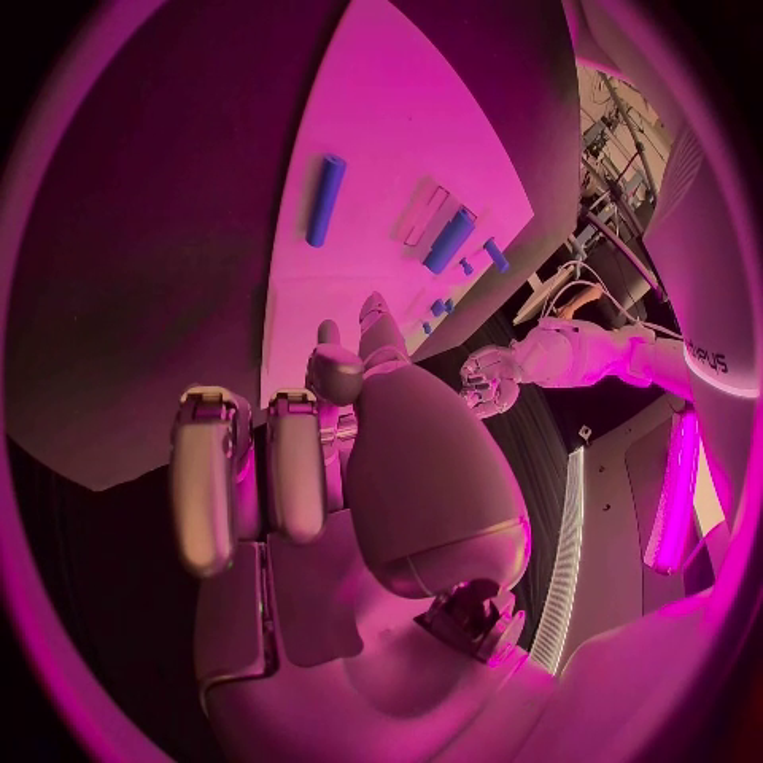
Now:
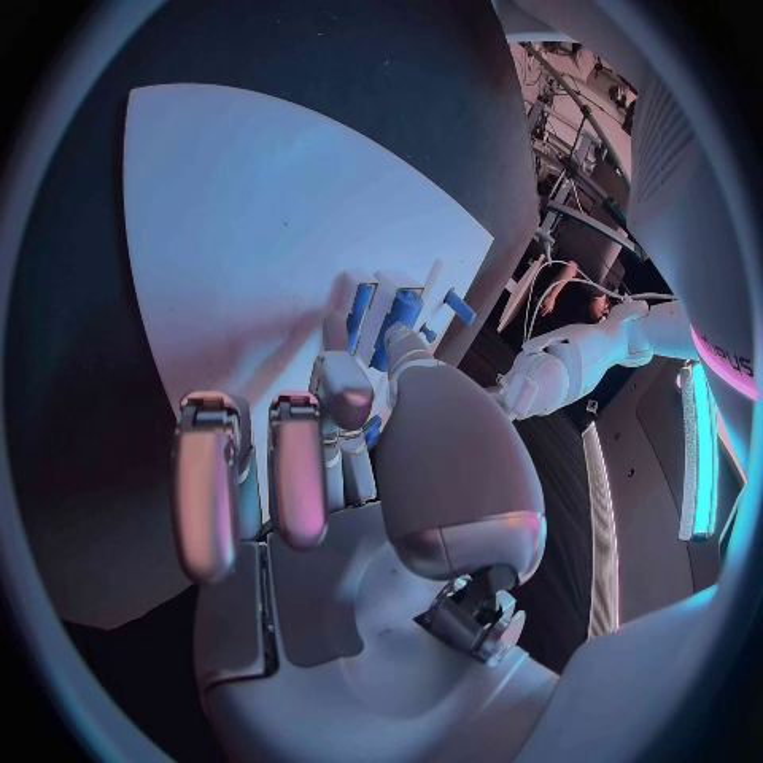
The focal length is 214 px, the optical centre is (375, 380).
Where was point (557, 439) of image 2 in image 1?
[545, 449]
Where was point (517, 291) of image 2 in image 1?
[540, 291]
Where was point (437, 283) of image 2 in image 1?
[483, 225]
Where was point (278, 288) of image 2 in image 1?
[391, 158]
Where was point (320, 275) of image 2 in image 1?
[417, 166]
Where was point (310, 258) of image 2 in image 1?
[416, 150]
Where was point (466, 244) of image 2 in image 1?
[512, 207]
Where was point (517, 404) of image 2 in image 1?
[525, 361]
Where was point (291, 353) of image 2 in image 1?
[377, 216]
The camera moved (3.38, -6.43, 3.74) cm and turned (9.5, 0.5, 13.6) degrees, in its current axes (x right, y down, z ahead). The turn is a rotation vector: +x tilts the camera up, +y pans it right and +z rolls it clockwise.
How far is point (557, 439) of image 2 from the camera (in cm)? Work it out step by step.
Match in image 1: (545, 449)
Lens distortion: too large to triangulate
Depth: about 175.2 cm
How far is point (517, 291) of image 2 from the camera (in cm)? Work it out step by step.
Match in image 1: (540, 291)
Lens distortion: too large to triangulate
Depth: about 144.1 cm
